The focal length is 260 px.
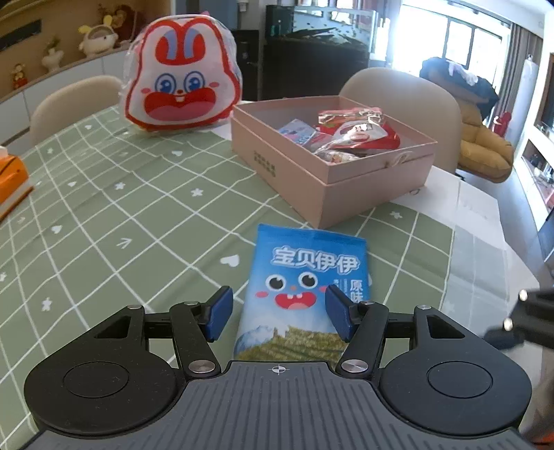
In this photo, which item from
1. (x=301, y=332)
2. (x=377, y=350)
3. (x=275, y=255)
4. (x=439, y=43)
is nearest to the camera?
(x=377, y=350)

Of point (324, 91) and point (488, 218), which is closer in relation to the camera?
point (488, 218)

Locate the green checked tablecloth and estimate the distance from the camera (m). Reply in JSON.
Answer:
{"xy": [121, 214], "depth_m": 0.246}

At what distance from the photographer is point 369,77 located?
643mm

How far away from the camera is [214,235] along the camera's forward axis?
230 millimetres

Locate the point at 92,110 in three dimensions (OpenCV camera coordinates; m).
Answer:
(-0.589, -0.379, 0.606)

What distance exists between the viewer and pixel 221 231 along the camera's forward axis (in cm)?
23.5

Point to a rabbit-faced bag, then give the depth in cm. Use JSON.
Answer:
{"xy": [181, 87], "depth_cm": 35.6}

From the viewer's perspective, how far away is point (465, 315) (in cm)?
17.2

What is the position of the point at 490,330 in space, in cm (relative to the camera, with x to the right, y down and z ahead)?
(18.8, 8.9, 15.8)

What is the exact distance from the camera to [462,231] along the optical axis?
0.25 m

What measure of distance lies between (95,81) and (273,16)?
181.5cm

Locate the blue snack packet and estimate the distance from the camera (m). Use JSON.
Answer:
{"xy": [305, 287], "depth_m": 0.172}

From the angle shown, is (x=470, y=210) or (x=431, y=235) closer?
(x=431, y=235)

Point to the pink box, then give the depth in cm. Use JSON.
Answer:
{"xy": [346, 180], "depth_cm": 21.7}

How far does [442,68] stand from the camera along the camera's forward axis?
147.2cm

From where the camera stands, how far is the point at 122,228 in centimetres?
23.0

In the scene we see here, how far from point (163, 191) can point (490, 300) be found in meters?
0.37

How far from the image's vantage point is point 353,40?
1.54 meters

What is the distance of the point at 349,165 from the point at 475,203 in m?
0.25

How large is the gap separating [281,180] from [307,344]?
0.17 meters
